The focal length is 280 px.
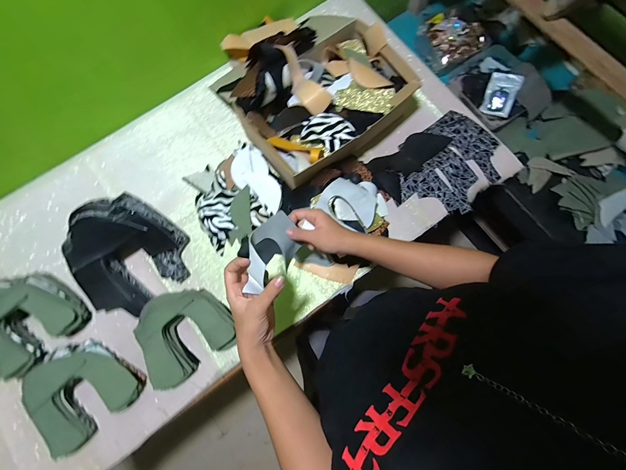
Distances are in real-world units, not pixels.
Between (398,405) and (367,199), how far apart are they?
411mm

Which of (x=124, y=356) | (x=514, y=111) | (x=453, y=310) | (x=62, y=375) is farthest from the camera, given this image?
(x=514, y=111)

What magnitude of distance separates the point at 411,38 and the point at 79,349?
1187 mm

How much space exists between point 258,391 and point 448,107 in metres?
0.69

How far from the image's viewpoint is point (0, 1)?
1.392ft

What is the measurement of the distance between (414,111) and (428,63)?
0.27 m

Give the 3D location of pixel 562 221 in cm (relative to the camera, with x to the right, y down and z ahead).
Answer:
(62.6, -3.3, 69.8)

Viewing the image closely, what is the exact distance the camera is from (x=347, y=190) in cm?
56.7

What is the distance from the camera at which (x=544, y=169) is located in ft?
2.34

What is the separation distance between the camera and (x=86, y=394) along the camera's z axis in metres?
0.54

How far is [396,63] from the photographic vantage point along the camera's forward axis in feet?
1.85

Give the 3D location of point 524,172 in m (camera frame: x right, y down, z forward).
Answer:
(0.547, -0.161, 0.720)

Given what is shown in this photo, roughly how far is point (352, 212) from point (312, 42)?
0.36 meters

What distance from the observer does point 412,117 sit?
641 millimetres

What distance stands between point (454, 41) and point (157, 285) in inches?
38.06

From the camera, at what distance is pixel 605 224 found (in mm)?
682

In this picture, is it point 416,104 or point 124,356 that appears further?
point 416,104

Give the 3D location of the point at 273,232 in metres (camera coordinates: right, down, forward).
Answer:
(-0.060, -0.004, 0.420)

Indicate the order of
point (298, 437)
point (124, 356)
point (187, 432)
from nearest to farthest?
point (298, 437) → point (124, 356) → point (187, 432)

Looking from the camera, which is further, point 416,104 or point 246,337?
point 416,104

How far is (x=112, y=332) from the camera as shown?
56.3 cm

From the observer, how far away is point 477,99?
725mm

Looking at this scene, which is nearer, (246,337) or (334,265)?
(246,337)
